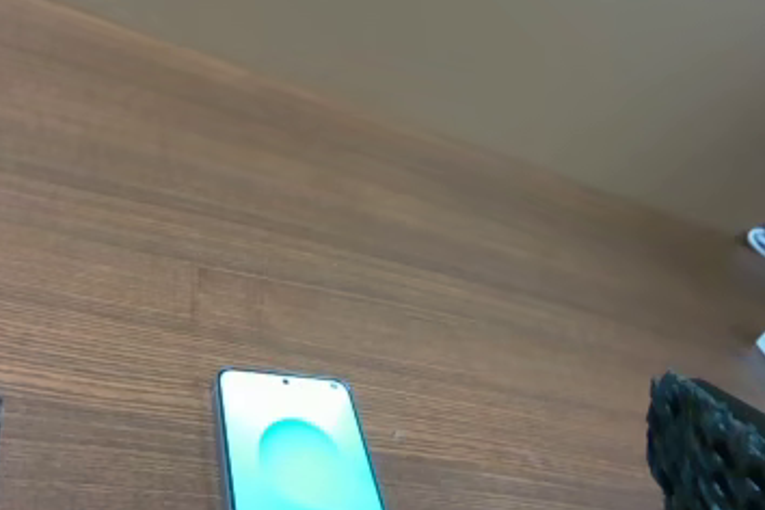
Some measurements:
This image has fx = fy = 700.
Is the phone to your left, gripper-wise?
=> Yes
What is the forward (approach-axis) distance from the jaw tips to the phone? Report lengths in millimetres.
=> 132 mm
